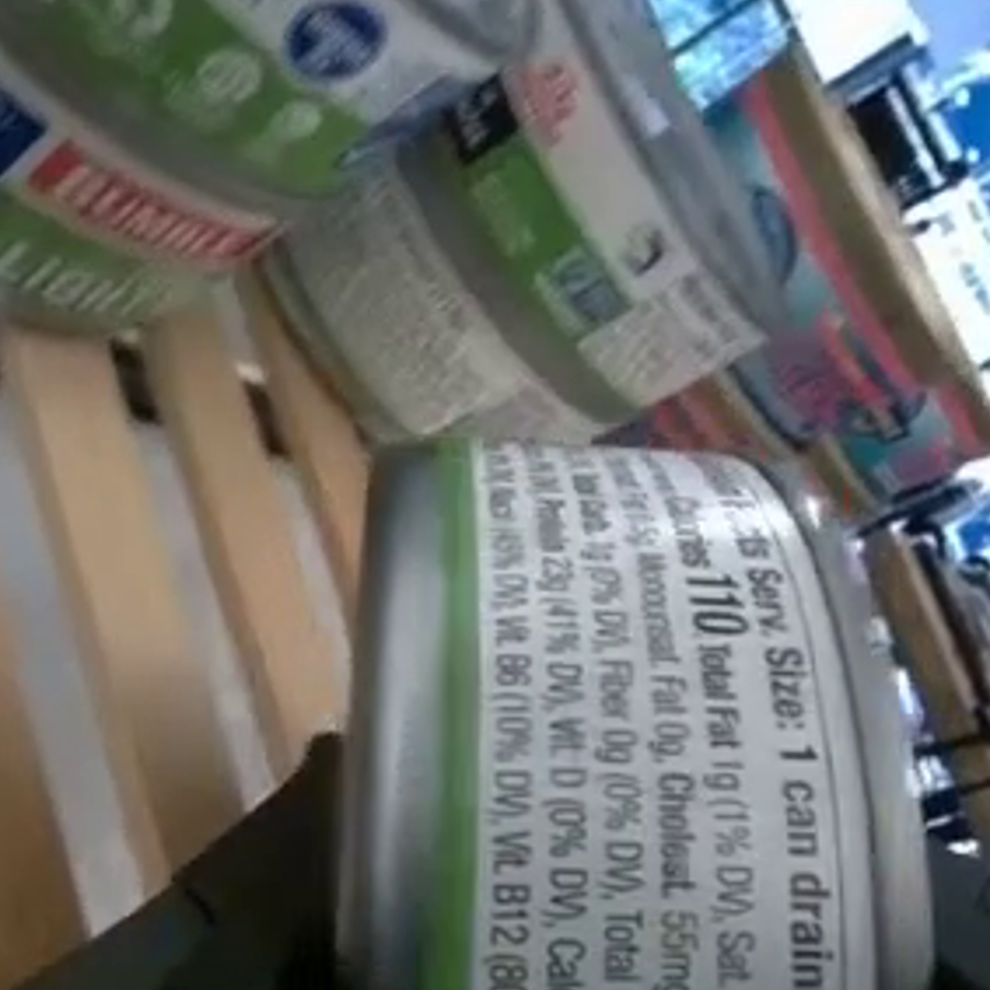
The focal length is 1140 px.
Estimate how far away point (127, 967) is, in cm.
6.4
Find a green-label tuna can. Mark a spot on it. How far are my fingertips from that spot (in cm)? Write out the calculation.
Where the fingertips would meet: pixel (538, 796), depth: about 11.0 cm
Green-label tuna can: pixel (638, 956), depth: about 6.2 cm
Ahead = object depth - fingertip depth = 6.2 - 11.0 = -4.8 cm
Right of the fingertips: about 0.1 cm
Down from the fingertips: about 0.1 cm
Distance = sqrt(ahead^2 + right^2 + down^2) = sqrt((-4.8)^2 + 0.1^2 + 0.1^2) = 4.8 cm
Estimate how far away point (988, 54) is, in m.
3.757
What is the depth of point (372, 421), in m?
0.195
